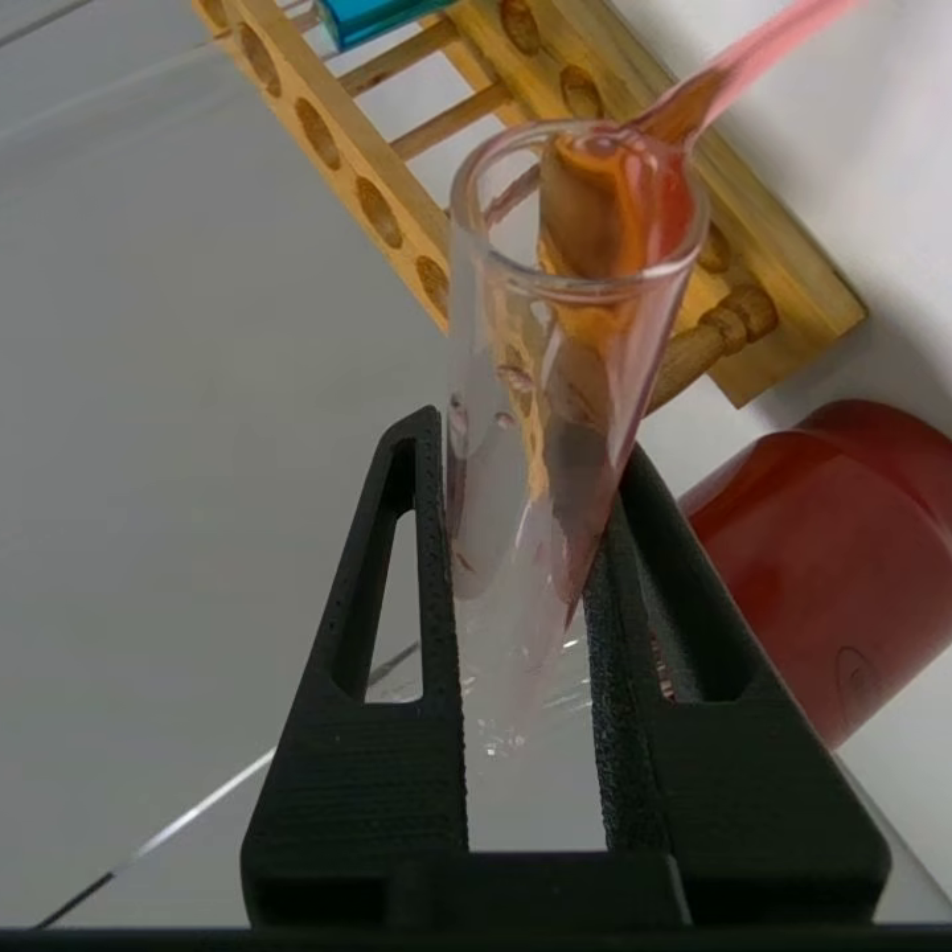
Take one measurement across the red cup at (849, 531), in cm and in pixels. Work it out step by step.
Real size ≈ 7.1 cm
Edge pixels: (780, 433), (937, 654)
Size in the image = √((937 − 780)² + (654 − 433)²) = 271 px
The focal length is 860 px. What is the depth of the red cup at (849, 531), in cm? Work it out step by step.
Depth = focal length × real size / size in the image = 860 × 7.1 / 271 = 22.5 cm
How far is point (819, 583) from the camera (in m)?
0.21
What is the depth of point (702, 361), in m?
0.24
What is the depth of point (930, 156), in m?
0.19
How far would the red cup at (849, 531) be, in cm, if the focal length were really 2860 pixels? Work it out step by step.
Depth = focal length × real size / size in the image = 2860 × 7.1 / 271 = 74.9 cm
